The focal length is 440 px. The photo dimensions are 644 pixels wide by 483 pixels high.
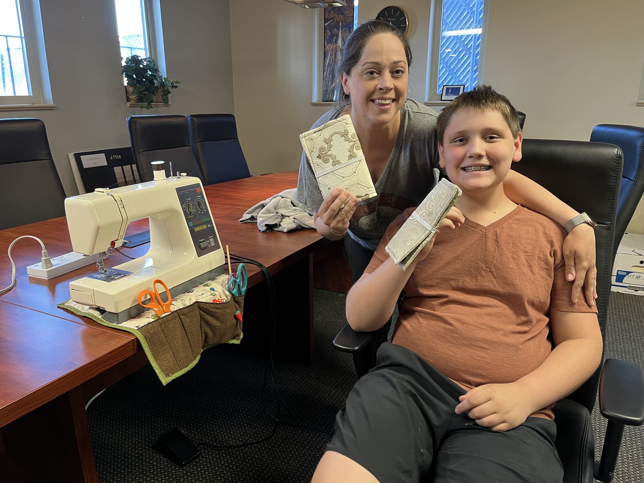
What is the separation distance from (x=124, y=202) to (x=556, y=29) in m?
4.12

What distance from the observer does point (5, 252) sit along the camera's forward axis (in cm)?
144

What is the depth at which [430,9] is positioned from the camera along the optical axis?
425 cm

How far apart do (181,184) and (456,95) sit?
153 inches

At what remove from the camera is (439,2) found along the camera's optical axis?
421 centimetres

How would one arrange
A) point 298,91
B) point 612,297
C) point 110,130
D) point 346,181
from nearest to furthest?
point 346,181 < point 612,297 < point 110,130 < point 298,91

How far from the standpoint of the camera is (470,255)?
108 centimetres

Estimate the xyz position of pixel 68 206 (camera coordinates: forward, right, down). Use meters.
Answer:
(0.92, -0.53, -0.07)

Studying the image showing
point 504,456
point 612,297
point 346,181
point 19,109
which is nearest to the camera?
point 504,456

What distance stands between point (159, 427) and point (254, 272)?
0.88 metres

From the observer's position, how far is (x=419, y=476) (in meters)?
0.87

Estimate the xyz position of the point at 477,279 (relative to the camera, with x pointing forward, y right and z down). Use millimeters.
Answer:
(1069, 377, 92)

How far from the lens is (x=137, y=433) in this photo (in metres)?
1.66

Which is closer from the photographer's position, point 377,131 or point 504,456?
point 504,456

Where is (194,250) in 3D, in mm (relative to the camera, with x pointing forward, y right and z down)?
(1134, -328, 22)

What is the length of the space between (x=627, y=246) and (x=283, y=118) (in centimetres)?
374

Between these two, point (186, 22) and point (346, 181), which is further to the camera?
point (186, 22)

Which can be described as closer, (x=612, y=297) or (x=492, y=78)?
(x=612, y=297)

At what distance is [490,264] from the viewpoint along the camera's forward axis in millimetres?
1061

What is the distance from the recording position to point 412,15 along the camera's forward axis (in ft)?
14.2

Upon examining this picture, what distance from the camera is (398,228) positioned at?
1.12 m

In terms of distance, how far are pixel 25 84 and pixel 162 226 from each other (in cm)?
334

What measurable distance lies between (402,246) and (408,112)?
58 cm
